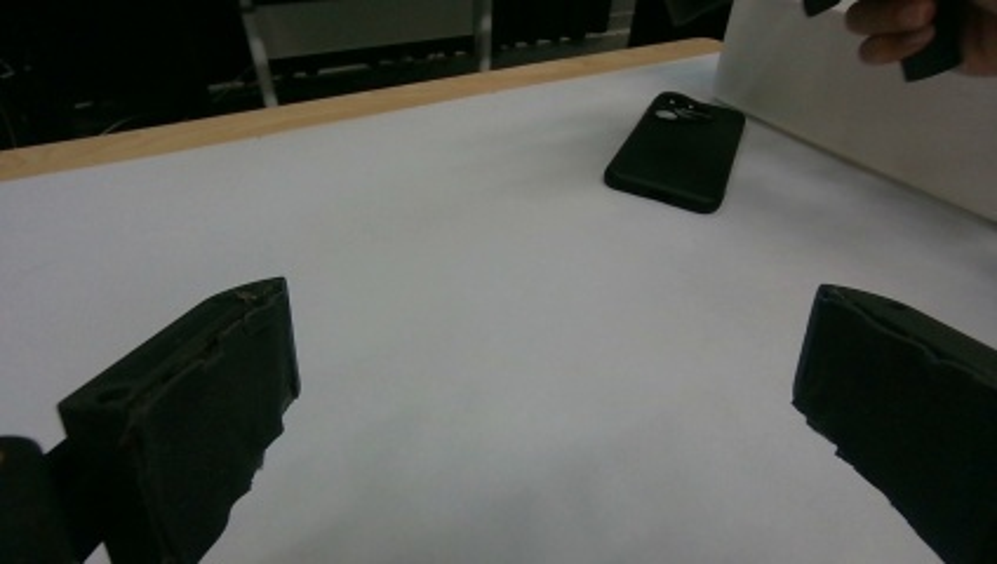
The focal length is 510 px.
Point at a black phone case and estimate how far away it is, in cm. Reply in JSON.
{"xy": [668, 168], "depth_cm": 34.2}
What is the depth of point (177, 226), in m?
0.280
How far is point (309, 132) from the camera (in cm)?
37.4
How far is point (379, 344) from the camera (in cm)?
22.6
